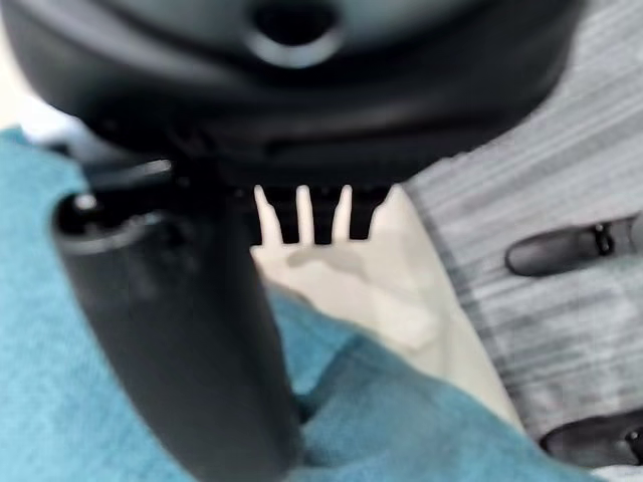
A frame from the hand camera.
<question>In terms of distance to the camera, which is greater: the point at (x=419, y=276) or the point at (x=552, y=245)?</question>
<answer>point at (x=552, y=245)</answer>
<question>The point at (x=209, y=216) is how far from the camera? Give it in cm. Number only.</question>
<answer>6.7</answer>
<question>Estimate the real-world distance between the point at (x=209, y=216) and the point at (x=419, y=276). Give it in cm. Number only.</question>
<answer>22.1</answer>
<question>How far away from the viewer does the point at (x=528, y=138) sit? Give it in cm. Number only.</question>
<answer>59.8</answer>
